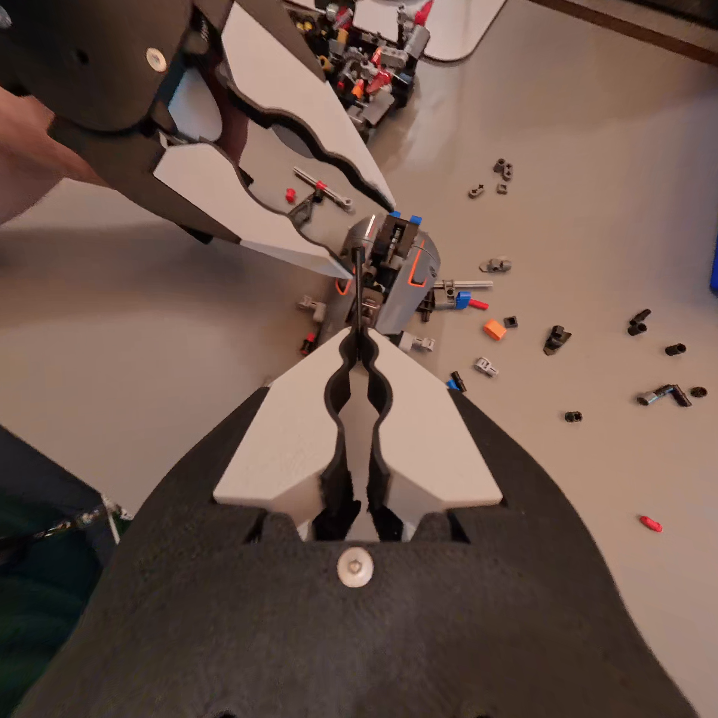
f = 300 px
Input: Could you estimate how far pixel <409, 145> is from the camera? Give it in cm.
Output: 26.8 cm
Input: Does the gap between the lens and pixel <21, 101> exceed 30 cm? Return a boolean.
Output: false
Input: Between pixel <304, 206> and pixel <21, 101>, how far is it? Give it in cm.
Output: 15.7 cm
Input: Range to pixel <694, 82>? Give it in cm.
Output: 28.3 cm
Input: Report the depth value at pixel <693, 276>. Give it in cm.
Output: 23.5 cm
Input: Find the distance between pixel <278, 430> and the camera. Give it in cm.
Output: 7.9 cm
